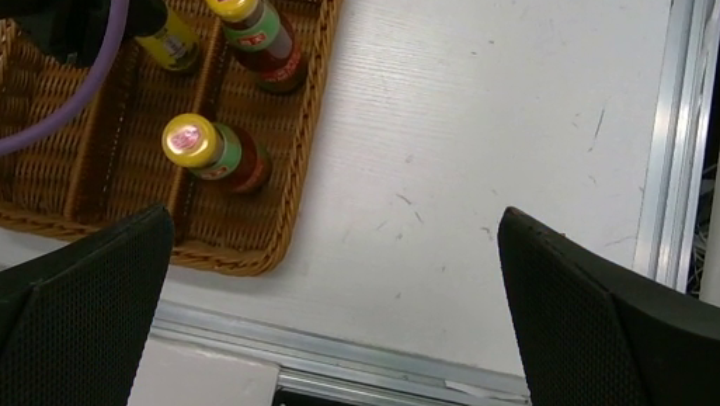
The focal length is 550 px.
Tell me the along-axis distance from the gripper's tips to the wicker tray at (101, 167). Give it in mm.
228
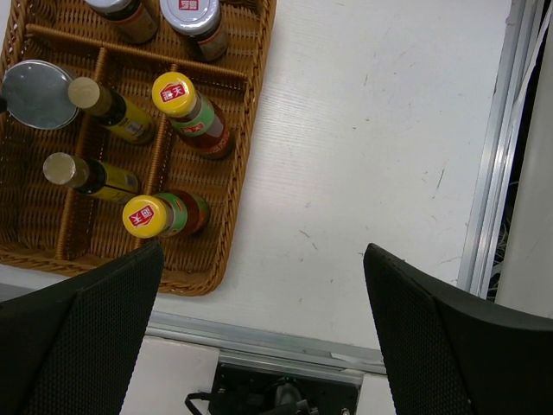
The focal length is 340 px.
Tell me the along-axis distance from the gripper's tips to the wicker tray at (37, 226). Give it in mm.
177
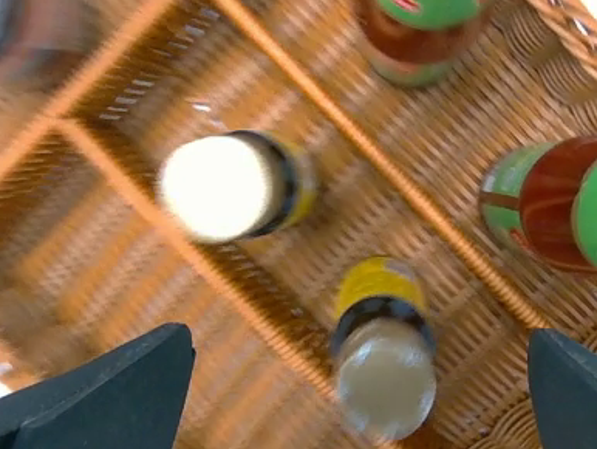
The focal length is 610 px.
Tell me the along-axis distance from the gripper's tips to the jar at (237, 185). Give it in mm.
37
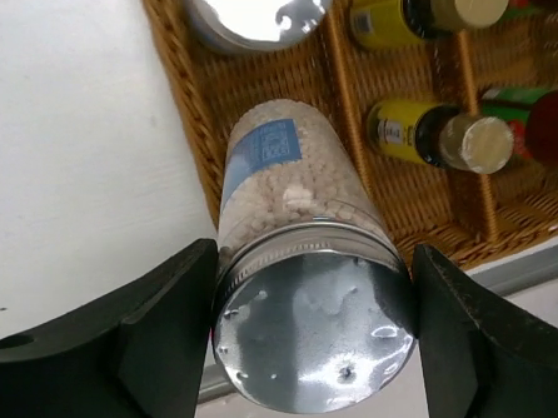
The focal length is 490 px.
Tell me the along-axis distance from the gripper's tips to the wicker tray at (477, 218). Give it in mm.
147
